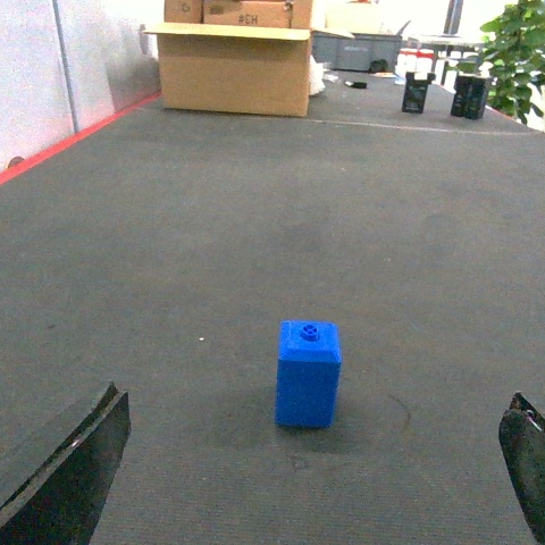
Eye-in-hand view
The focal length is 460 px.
Across, is the blue block @ 310,352 bigger than 80 millimeters? Yes or no?
no
Okay, and how long is the blue block @ 310,352? A rough figure will do. Tell me briefly.
The overall length of the blue block @ 310,352 works out to 81 millimeters.
